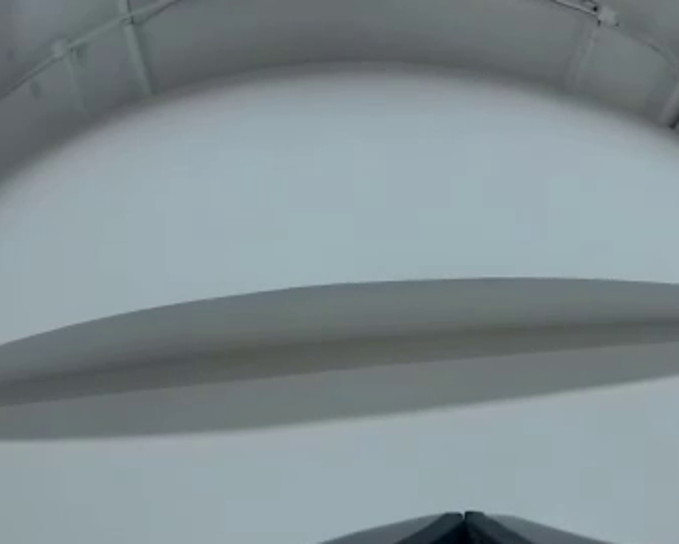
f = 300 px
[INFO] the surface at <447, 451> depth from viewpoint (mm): 411
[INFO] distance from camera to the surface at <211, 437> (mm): 505
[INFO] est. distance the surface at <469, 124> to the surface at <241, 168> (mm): 669
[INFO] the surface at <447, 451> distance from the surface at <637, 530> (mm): 395
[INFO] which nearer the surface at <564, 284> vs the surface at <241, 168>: surface at <564, 284>
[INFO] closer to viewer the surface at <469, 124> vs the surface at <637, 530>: surface at <637, 530>
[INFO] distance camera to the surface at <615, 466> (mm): 312
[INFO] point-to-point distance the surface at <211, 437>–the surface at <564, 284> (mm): 684
